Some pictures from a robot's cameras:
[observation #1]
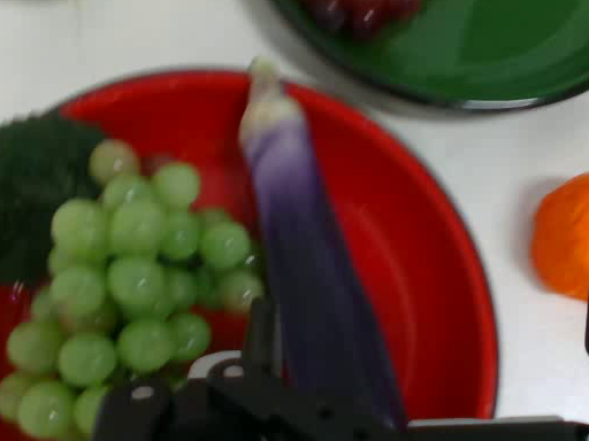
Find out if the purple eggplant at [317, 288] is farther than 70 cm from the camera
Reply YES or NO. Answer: NO
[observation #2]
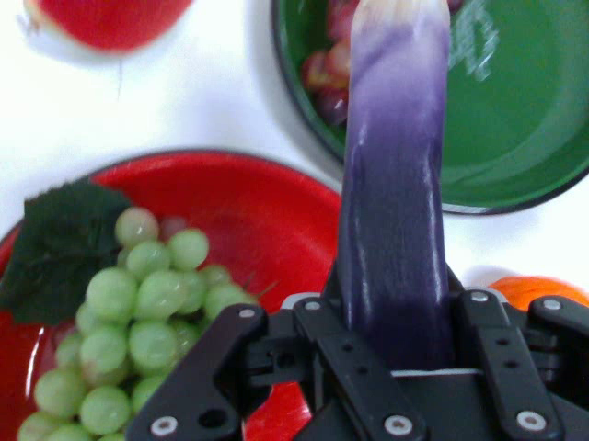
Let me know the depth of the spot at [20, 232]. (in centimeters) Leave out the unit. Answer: 26.1
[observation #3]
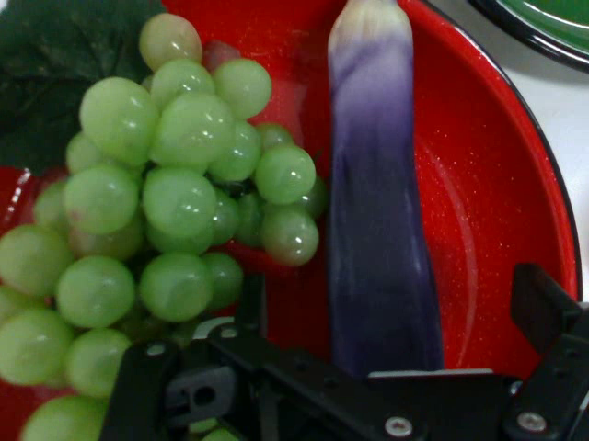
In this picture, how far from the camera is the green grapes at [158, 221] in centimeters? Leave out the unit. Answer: 15.1
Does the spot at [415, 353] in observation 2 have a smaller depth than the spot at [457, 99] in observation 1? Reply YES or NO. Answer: YES
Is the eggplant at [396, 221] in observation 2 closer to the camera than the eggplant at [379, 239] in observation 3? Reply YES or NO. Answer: YES
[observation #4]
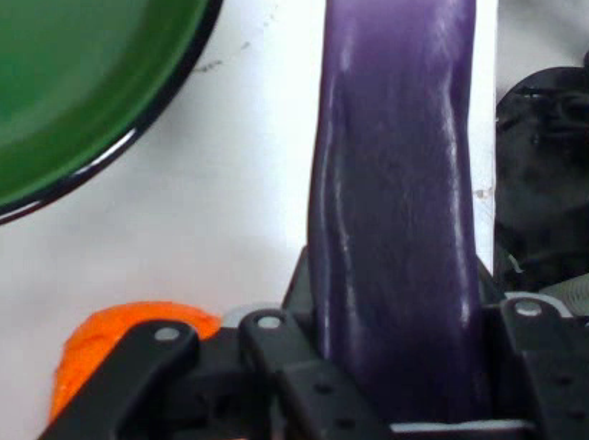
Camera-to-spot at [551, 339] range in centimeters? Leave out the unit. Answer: 14.0
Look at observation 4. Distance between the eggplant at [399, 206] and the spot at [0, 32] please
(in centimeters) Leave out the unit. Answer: 19.1
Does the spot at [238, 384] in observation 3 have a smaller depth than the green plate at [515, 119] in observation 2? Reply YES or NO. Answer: YES
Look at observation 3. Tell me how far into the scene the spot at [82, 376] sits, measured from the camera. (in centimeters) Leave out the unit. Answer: 14.6
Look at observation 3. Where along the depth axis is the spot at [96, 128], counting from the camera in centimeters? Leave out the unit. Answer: 15.2
